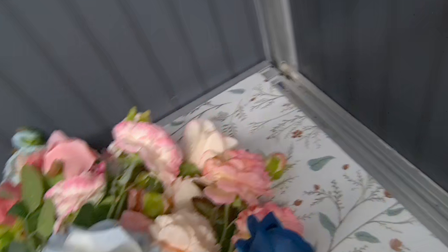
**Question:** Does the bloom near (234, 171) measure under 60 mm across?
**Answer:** Yes.

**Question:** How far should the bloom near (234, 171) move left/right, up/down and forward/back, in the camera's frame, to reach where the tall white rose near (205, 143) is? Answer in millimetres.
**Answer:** Left 42 mm, then up 29 mm, then forward 78 mm.

